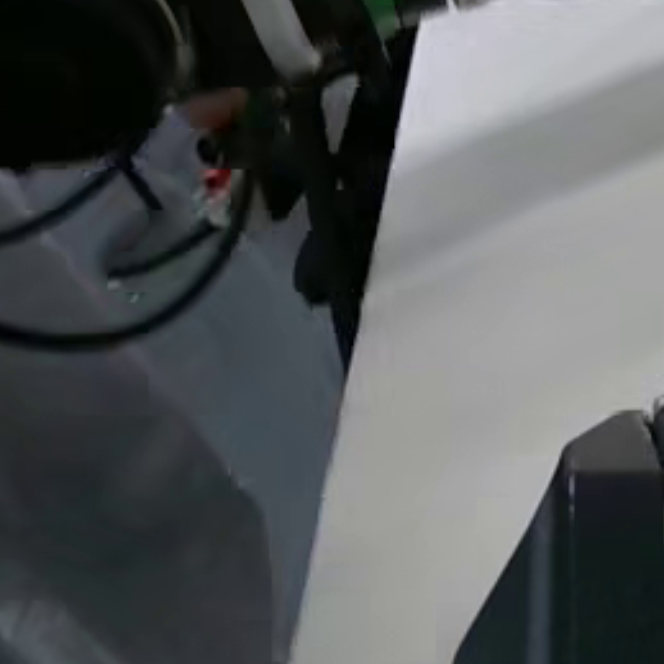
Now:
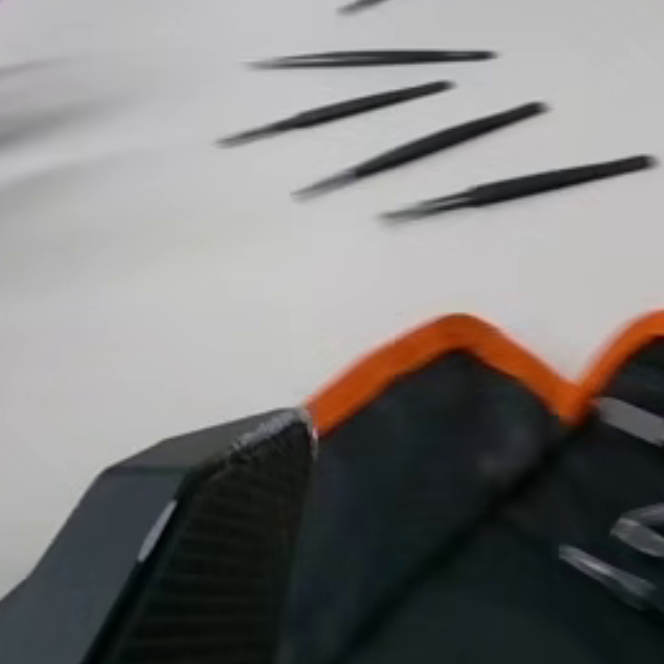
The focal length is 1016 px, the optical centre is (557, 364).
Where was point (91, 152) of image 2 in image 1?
[607, 37]
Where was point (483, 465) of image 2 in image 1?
out of view
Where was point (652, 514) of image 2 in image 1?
out of view
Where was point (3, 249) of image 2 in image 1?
[541, 152]
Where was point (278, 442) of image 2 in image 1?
on the gripper
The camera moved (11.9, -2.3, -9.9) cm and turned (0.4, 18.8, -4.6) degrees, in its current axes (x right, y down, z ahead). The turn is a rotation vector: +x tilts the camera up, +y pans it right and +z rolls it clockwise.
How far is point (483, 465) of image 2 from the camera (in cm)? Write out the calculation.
Match in image 1: out of view, so can't triangulate
Depth by eye ~ 26.9 cm
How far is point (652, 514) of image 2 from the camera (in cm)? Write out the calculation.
Match in image 1: out of view, so can't triangulate
Depth by eye ~ 25.8 cm
